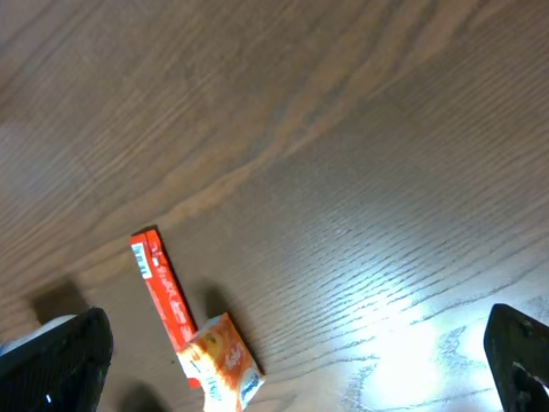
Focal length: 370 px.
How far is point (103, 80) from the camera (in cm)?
32.0
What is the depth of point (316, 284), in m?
0.30
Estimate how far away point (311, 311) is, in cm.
31.2
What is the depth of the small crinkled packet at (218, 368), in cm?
32.5
